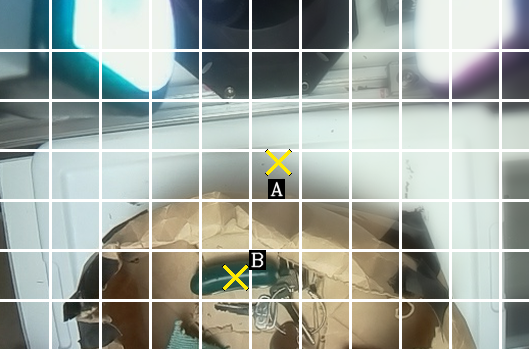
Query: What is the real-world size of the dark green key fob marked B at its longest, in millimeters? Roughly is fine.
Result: 72
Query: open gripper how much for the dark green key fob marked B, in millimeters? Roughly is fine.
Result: 24
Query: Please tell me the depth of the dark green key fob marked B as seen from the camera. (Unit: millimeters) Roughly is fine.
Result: 280
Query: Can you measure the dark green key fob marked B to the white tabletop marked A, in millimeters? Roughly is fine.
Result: 103
